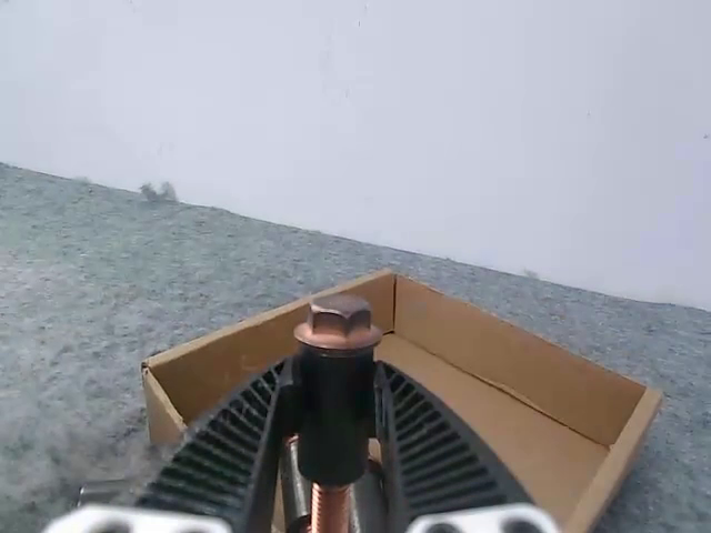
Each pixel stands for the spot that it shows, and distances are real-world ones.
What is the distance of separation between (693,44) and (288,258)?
12.58 inches

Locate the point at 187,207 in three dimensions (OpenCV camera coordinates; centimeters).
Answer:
(-17.7, -6.0, 49.7)

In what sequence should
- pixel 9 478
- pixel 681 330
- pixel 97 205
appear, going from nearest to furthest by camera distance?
pixel 9 478
pixel 681 330
pixel 97 205

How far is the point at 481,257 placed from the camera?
418mm

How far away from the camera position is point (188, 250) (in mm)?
405

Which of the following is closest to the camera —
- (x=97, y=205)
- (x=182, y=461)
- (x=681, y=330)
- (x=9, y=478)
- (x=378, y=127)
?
(x=182, y=461)

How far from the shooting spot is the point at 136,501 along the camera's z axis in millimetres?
78

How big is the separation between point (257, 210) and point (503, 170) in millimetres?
227

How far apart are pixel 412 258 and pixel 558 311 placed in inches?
4.89

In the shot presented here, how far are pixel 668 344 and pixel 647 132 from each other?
0.147 meters

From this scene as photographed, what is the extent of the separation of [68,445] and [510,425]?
199mm

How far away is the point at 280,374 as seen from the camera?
0.117 m

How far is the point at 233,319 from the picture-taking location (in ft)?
1.033

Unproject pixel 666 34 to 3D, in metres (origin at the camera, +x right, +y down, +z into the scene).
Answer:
(0.197, -0.153, 0.329)

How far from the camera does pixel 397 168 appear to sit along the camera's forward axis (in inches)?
16.39

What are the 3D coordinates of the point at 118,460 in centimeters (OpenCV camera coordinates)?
(-10.4, 8.1, 21.1)

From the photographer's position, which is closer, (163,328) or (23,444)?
(23,444)

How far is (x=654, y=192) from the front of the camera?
1.193ft

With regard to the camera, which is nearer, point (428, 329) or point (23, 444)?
point (23, 444)

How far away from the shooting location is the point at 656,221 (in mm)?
369

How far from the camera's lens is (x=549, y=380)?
0.245 meters

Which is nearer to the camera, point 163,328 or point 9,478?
point 9,478

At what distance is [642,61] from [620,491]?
0.908 feet
